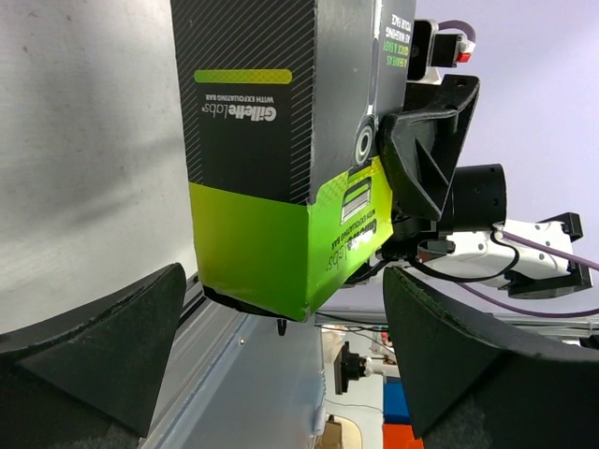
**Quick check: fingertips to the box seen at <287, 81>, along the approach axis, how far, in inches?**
0.6

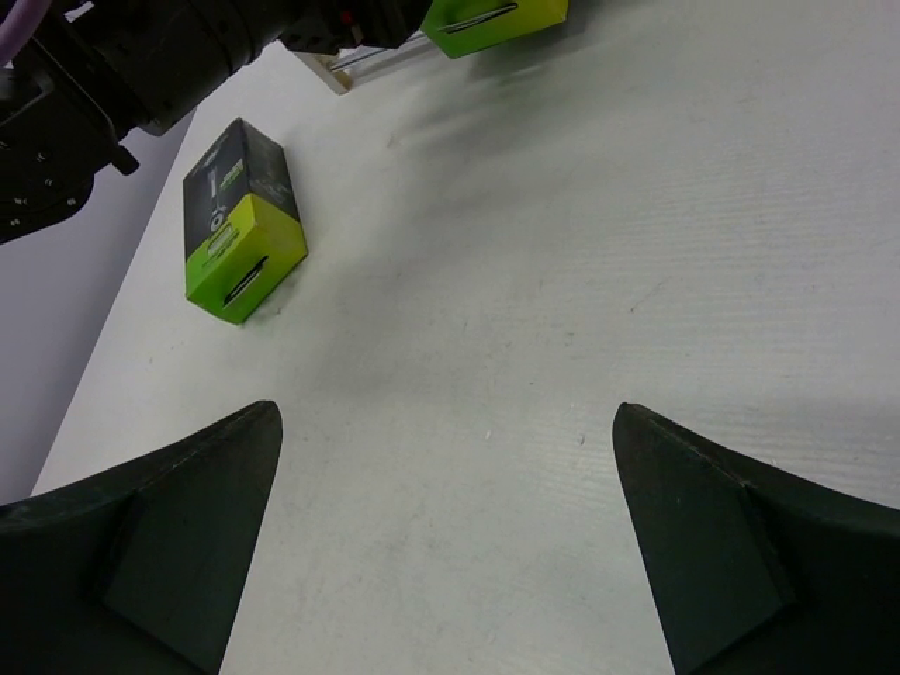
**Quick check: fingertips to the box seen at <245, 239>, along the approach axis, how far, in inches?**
10.4

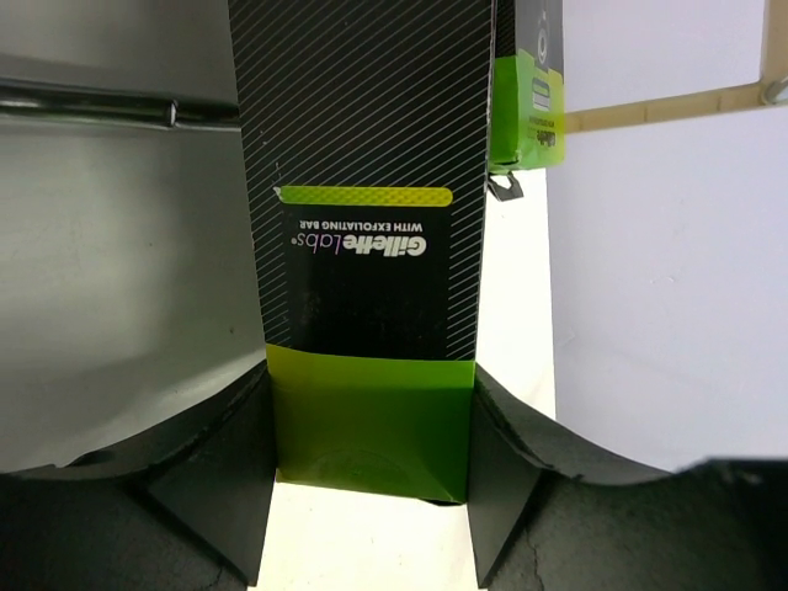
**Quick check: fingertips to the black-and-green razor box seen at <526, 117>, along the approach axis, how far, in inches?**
4.9

